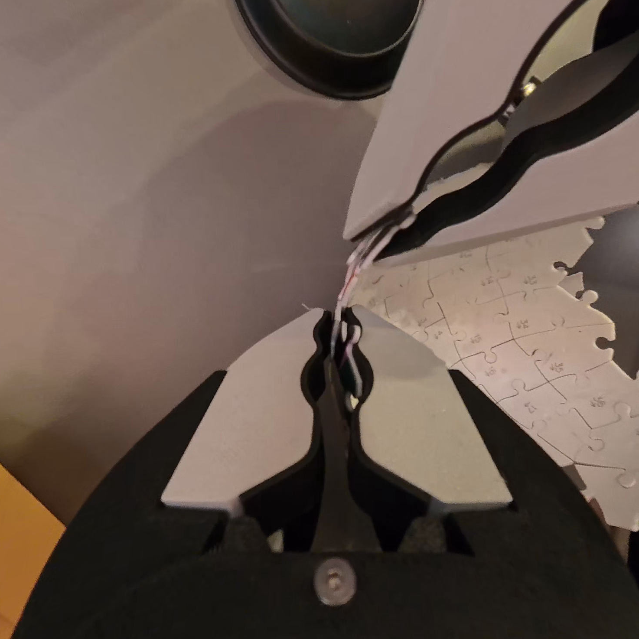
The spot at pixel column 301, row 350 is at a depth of 10.1 centimeters.
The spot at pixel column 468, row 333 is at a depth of 17.1 centimeters.
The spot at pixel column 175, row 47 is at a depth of 14.9 centimeters.
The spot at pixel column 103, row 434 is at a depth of 14.7 centimeters.
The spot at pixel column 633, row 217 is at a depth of 22.0 centimeters.
